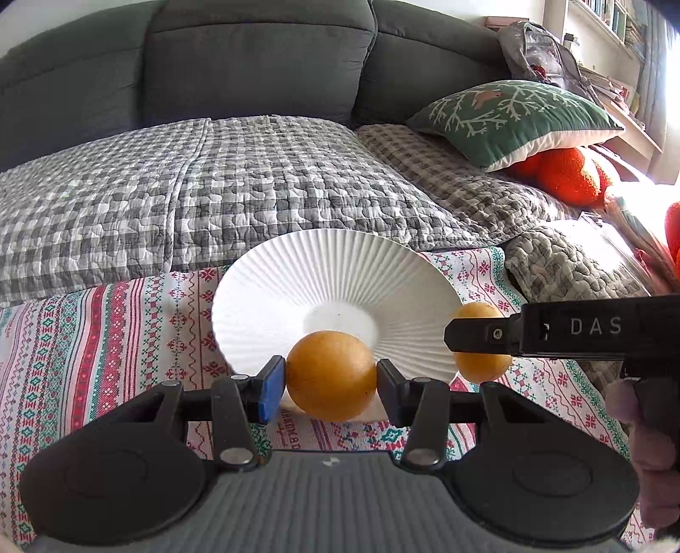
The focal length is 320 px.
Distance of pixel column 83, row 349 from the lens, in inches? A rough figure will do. 9 in
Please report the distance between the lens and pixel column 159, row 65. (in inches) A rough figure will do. 22 in
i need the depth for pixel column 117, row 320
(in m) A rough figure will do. 0.25 m
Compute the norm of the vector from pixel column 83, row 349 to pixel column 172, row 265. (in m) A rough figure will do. 0.13 m
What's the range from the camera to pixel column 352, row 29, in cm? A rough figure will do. 59 cm
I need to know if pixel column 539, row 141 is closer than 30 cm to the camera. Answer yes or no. no
